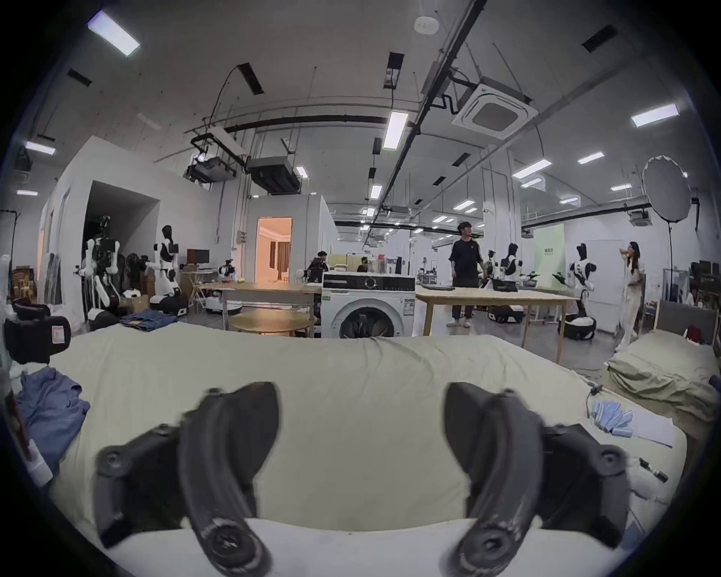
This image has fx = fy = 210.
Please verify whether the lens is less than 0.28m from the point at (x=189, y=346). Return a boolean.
false

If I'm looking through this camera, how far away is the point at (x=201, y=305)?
I'd say 3.60m.

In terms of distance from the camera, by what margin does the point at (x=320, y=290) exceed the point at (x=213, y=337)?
0.58m more distance.

